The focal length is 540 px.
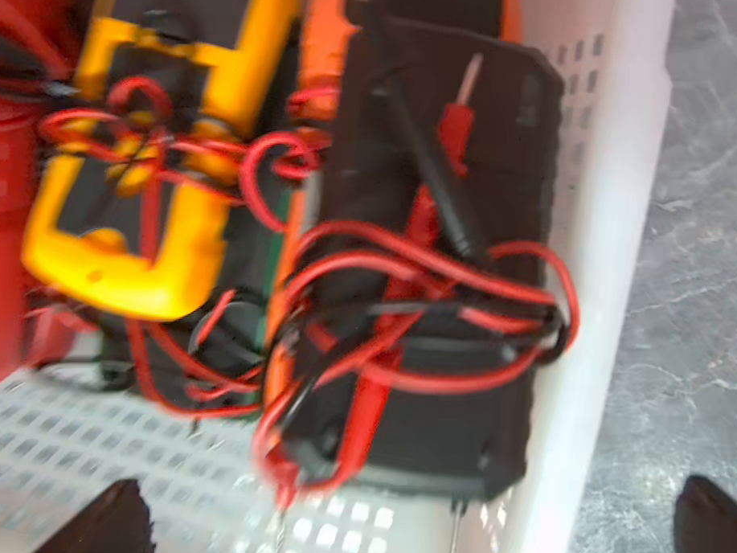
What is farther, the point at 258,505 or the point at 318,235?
the point at 258,505

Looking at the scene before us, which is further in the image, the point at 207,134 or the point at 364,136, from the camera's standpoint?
the point at 207,134

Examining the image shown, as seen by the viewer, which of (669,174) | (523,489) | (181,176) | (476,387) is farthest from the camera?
(669,174)

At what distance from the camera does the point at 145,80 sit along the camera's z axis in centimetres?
18.8

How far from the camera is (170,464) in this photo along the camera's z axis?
258 millimetres

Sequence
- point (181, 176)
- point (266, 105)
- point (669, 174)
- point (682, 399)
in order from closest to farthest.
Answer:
point (181, 176), point (266, 105), point (669, 174), point (682, 399)

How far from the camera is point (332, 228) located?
0.138 meters

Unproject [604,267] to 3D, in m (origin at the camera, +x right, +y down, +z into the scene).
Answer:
(0.067, -0.003, 0.150)

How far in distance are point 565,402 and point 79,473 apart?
0.669 feet

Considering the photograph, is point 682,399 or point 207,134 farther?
point 682,399

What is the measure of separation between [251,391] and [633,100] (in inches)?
7.31

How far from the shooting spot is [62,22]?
8.70 inches

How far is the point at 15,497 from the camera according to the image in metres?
0.236

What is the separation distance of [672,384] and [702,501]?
0.195m

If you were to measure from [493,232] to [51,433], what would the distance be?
0.225 m

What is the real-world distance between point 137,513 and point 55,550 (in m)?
0.017

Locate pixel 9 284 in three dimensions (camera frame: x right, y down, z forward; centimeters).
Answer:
(-14.5, 0.1, 23.3)

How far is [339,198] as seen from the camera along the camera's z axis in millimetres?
142

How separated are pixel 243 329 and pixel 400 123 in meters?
0.144

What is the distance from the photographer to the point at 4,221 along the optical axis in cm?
22.3

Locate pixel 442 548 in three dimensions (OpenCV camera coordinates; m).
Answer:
(0.030, 0.096, 0.222)

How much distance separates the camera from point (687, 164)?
235mm

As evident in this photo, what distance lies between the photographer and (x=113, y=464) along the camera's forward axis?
0.829 feet
